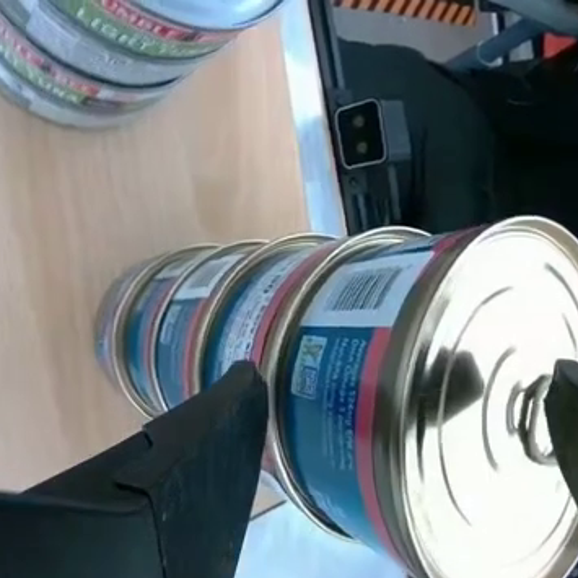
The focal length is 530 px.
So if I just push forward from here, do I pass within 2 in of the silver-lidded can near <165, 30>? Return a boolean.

False

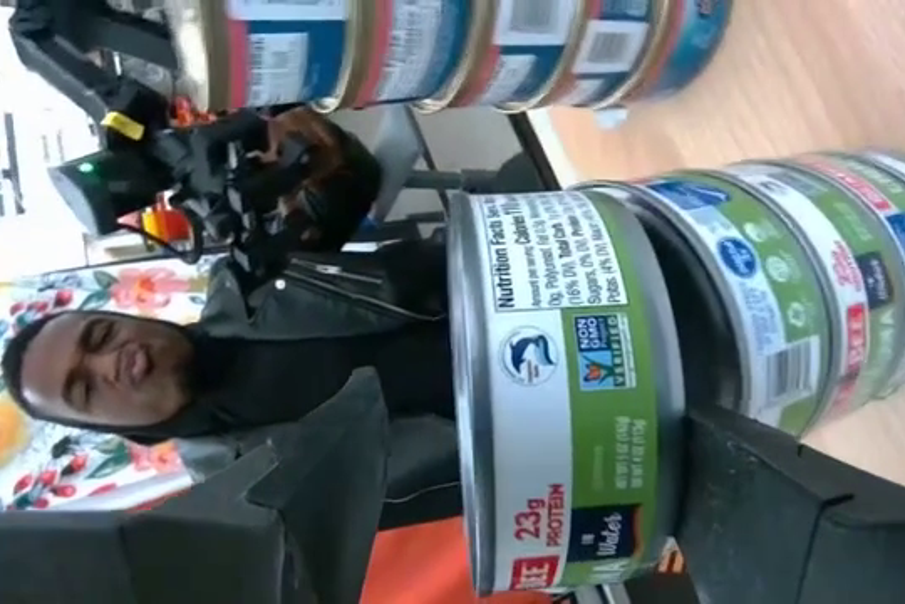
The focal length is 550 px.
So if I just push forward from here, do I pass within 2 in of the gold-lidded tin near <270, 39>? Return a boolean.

False

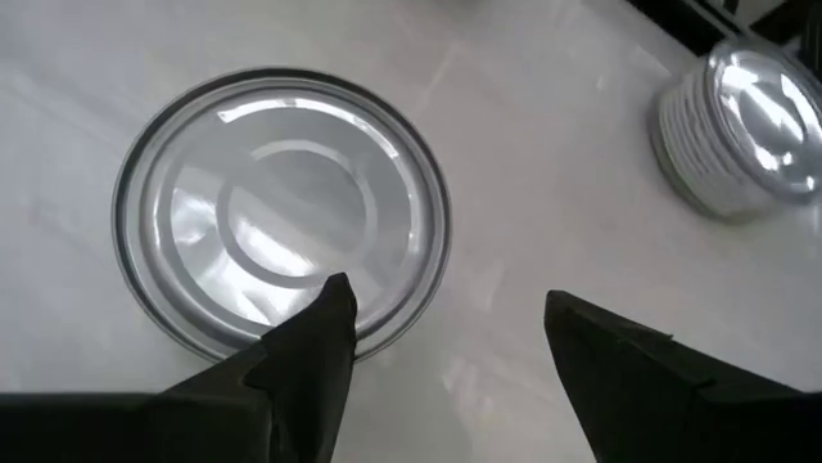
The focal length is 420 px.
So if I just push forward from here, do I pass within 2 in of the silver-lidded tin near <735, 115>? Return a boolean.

False

